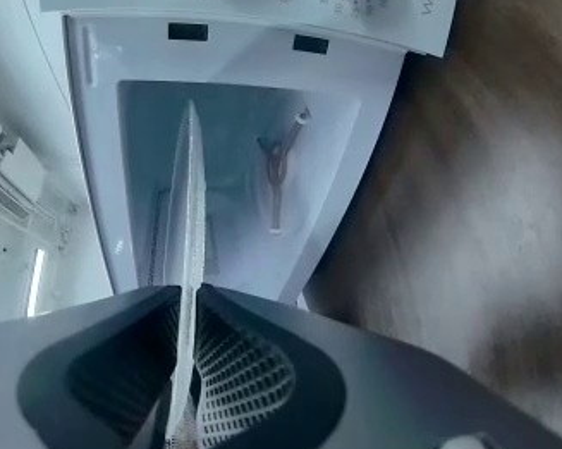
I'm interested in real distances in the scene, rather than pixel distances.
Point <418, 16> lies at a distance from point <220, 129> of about 370 millimeters.
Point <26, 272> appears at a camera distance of 2793 millimeters.
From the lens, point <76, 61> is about 102 millimeters away.
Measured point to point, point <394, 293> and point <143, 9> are 273 millimeters apart.
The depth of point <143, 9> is 81 millimeters.
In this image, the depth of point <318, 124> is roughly 257 millimeters.
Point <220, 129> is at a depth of 438 millimeters.
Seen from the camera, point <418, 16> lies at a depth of 128 millimeters.
